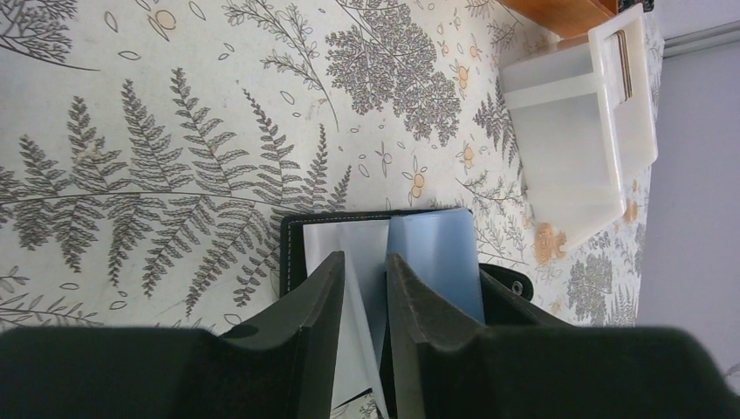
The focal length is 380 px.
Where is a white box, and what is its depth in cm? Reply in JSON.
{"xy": [568, 148], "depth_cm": 29.9}
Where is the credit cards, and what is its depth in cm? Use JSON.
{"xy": [621, 63], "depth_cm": 29.2}
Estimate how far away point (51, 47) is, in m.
0.13
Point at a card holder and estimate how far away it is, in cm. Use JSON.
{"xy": [432, 253], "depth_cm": 22.7}
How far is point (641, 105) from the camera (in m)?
0.33
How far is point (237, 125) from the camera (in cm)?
16.9
